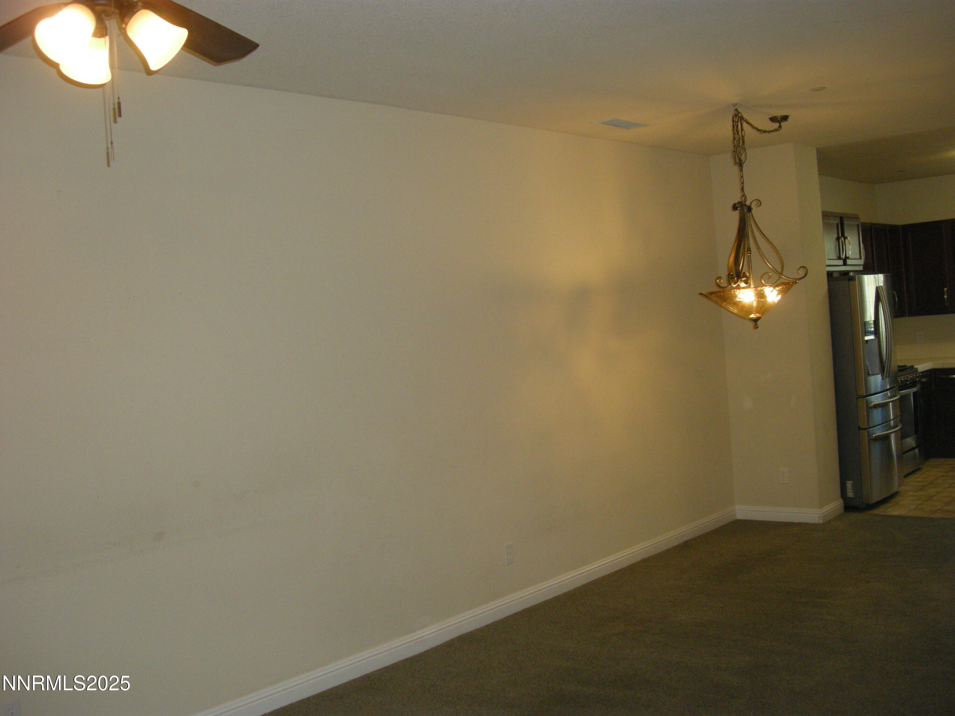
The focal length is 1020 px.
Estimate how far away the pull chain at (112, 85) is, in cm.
220.0
